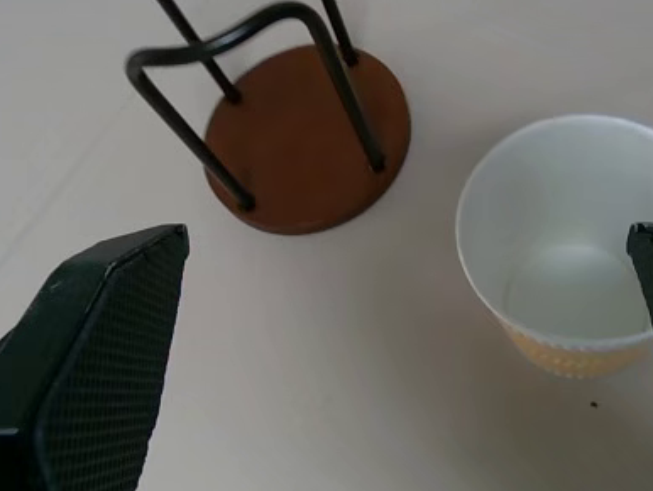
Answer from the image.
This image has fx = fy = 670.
1. Depth estimate for pixel <466, 222>, please.
20.8cm
2. Next: depth of pixel <122, 248> minus depth of pixel <29, 395>.
2.5cm
3. Camera-to-pixel <604, 48> range?
29.8cm
4. Need depth of pixel <503, 58> from the camera.
31.2cm
5. What's the camera's distance to pixel <222, 229>?
32.2cm
6. Range to pixel <342, 353>?
28.3cm
